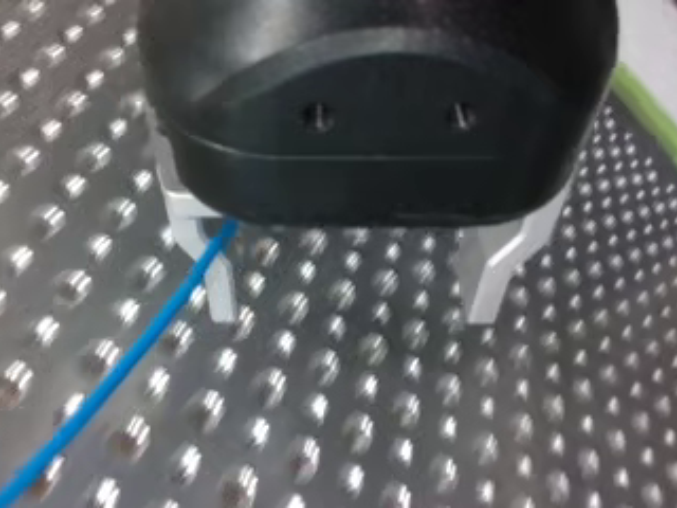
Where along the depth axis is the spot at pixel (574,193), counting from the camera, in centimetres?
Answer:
32.4
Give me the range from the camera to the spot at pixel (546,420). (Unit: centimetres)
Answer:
21.9
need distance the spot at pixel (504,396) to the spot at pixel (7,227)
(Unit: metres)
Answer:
0.158
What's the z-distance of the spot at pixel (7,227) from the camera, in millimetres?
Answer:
157
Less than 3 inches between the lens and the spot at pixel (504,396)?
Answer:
No
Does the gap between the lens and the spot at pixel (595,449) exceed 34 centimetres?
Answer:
No
